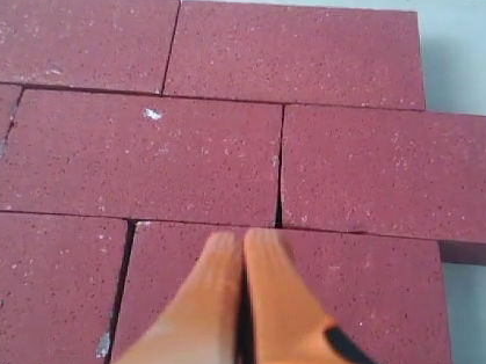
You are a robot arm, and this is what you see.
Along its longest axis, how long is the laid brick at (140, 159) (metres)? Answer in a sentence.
The physical length of the laid brick at (140, 159) comes to roughly 0.237m.
